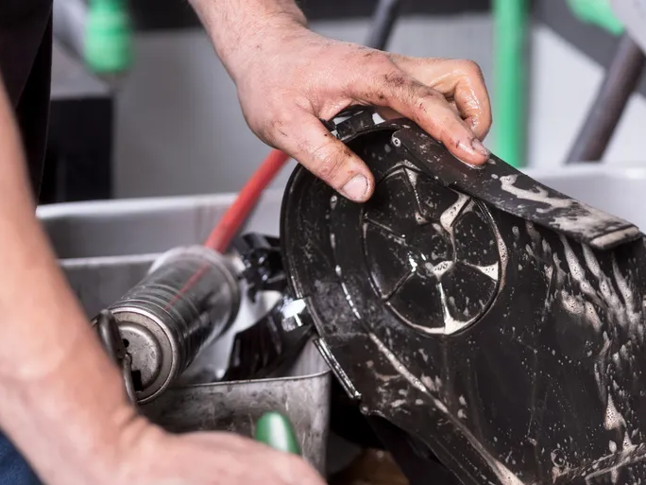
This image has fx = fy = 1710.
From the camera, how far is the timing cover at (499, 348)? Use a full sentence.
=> The depth at the timing cover at (499, 348) is 1163 mm.
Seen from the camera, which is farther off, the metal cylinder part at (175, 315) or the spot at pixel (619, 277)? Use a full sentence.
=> Depth comparison of the metal cylinder part at (175, 315) and the spot at pixel (619, 277): the farther is the metal cylinder part at (175, 315).
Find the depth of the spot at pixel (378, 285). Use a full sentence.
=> The distance between the lens and the spot at pixel (378, 285) is 1252 mm.
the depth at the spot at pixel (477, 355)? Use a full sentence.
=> The z-distance from the camera to the spot at pixel (477, 355) is 1182 mm.
